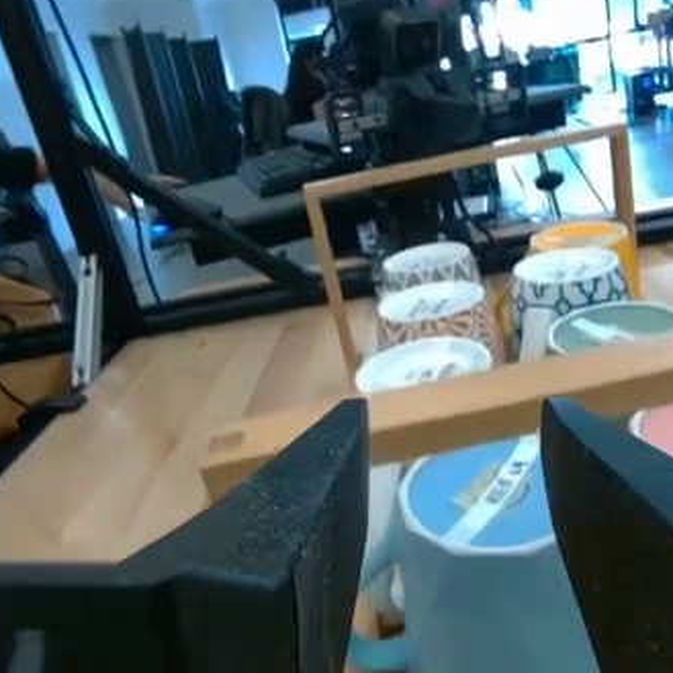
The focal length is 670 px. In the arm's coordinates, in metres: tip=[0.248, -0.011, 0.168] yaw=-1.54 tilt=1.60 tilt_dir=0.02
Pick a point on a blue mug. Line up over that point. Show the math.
Blue mug: at (494, 620)
Where the gripper would land: below the picture
Error right in the picture ≈ 0.000 m
Error up in the picture ≈ 0.068 m
Picture right, in the arm's axes = (cos(yaw), sin(yaw)) = (cos(-1.54), sin(-1.54)) = (0.031, -1.000)
Picture up, in the arm's axes = (-sin(yaw), cos(yaw)) = (1.000, 0.031)
Move = error right · picture right + error up · picture up = 0.000 · (0.031, -1.000) + 0.068 · (1.000, 0.031) = (0.068, 0.002) m
Goal = tip + move = (0.248, -0.011) + (0.068, 0.002) = (0.316, -0.009) m
Length of the move = √(0.068² + 0.002²) = 0.068 m
Lined up before moving (within 0.02 m)? 0.068 ≥ 0.02, so no
